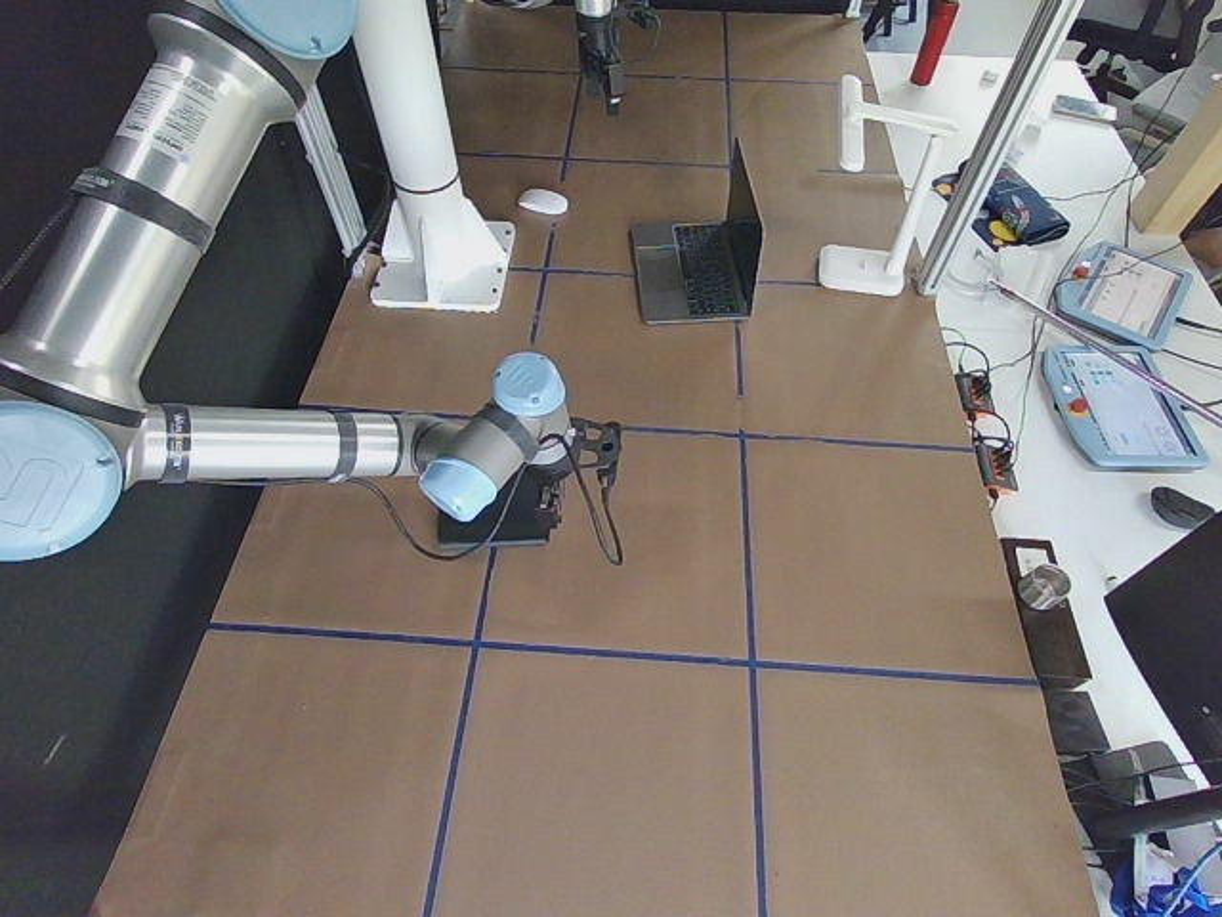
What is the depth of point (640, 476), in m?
1.19
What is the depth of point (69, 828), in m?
0.91
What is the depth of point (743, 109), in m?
1.86
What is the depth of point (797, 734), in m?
0.95
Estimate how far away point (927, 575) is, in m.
1.09
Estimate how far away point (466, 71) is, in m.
1.95
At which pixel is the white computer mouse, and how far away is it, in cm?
(531, 199), 159.0 cm
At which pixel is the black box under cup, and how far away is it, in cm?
(1056, 650), 105.7 cm
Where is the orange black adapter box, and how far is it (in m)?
(976, 392), 1.379 m
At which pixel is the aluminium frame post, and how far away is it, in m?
(1047, 31), 1.022 m
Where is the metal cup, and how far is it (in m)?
(1041, 587), 1.082 m
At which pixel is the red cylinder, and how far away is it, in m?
(932, 41), 2.039 m
